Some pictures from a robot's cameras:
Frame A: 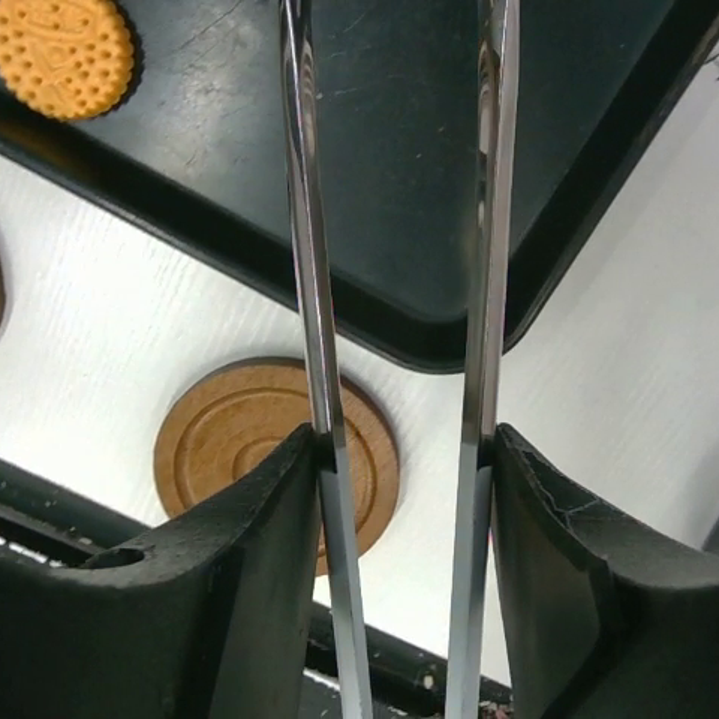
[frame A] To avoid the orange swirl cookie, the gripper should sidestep right.
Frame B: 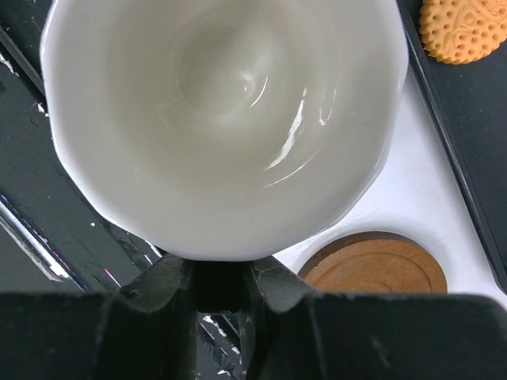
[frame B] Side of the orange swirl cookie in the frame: right.
